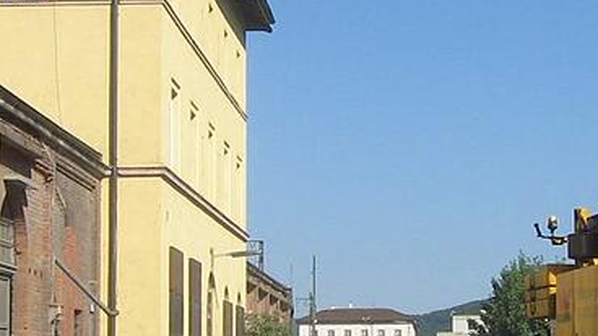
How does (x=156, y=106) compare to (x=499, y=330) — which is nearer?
(x=156, y=106)

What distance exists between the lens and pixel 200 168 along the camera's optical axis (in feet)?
139

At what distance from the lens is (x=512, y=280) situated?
6948 centimetres

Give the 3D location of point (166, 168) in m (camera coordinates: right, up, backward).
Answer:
(-2.60, 0.00, -35.03)

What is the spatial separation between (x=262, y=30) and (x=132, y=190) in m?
19.1

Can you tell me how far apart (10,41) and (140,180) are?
3761 millimetres

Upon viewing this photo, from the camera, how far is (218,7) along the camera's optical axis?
45118 millimetres

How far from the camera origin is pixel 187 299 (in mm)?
38114

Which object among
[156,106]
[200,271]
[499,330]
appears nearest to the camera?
[156,106]

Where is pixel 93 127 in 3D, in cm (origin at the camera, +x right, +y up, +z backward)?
(-399, 79, -3462)

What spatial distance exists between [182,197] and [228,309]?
10.00 meters

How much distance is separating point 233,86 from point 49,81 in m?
15.2

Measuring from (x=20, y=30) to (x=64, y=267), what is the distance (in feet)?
22.7

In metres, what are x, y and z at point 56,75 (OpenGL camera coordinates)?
(-4.72, 1.80, -34.56)

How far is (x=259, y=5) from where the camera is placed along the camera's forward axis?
1963 inches

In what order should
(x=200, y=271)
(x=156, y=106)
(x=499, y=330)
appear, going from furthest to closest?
(x=499, y=330) → (x=200, y=271) → (x=156, y=106)

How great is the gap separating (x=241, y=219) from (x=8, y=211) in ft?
84.8

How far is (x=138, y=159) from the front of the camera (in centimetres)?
3460

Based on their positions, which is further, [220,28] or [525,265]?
[525,265]

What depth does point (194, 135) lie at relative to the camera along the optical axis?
40.6 m

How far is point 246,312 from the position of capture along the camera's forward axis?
54.9m

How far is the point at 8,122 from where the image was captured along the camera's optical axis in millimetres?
25355

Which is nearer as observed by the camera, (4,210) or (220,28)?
(4,210)
